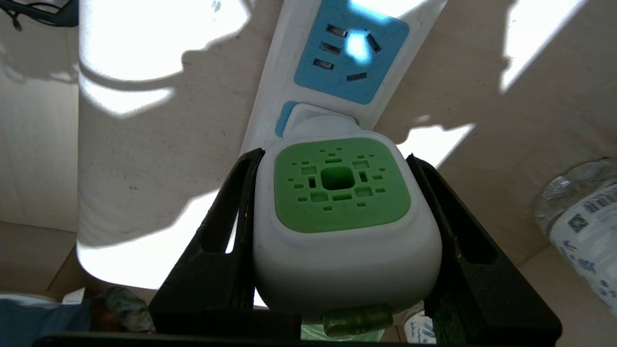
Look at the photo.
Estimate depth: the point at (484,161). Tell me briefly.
The point at (484,161) sits about 20.9 cm away.

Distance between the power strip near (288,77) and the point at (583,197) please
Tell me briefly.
It's about 20.3 cm.

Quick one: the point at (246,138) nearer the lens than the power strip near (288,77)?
no

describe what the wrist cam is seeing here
A dark gripper is around a white device with a green patterned top at a power strip, on a sunlit surface with a clear labeled container off to the right.

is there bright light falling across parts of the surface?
Yes, there are bright patches of light on it.

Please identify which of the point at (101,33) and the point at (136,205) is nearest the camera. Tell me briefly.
It's the point at (101,33).

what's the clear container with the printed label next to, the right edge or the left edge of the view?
It's next to the right edge of the view.

